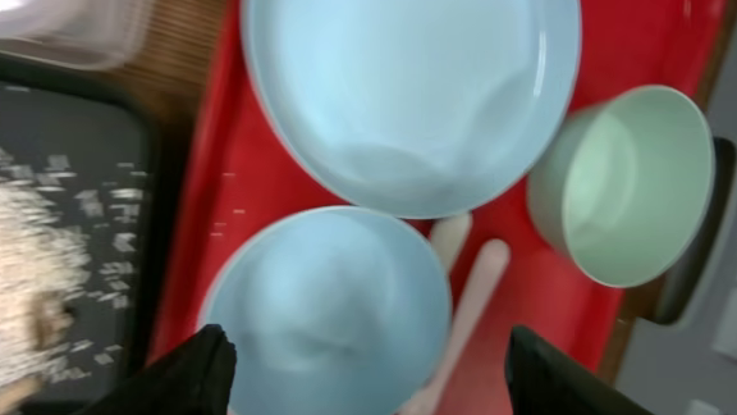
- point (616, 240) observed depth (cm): 28.3
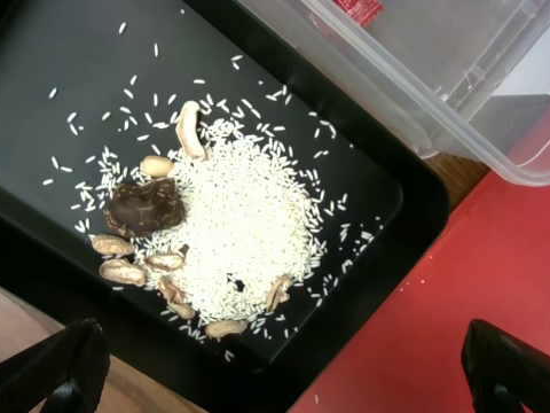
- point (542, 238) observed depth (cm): 24.9
